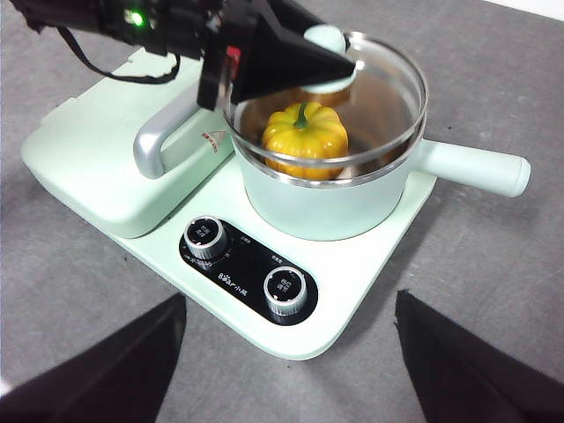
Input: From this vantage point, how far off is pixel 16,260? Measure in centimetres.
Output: 41.7cm.
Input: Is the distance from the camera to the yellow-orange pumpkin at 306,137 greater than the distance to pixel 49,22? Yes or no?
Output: Yes.
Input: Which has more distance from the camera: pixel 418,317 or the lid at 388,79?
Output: The lid at 388,79.
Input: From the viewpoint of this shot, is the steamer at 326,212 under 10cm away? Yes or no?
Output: No.
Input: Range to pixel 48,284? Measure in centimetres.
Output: 39.9cm.
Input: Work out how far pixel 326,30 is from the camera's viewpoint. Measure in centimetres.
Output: 29.1cm.
